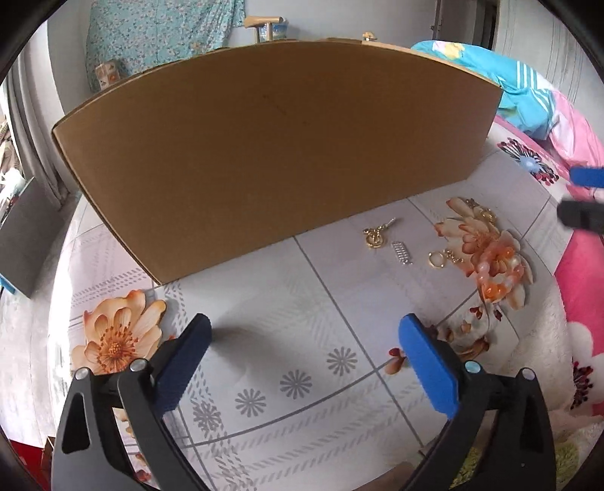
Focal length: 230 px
I want to know how far point [308, 71] is from the camera.
1) 6.7 cm
2) 13.4 cm
3) 9.4 cm
1) 6.7 cm
I want to know how far point [253, 287] is from the camera.
1) 18.8 cm
2) 12.9 cm
2) 12.9 cm
I want to know how far point [134, 258] is from the camera.
1) 10.1 cm
2) 5.5 cm
1) 10.1 cm
I want to know how far point [158, 202] is from the camera.
1) 16.3 cm
2) 8.5 cm
2) 8.5 cm
I want to know how far point [385, 223] is from the camera.
1) 37.4 cm
2) 24.2 cm
3) 58.0 cm
4) 15.6 cm
4) 15.6 cm
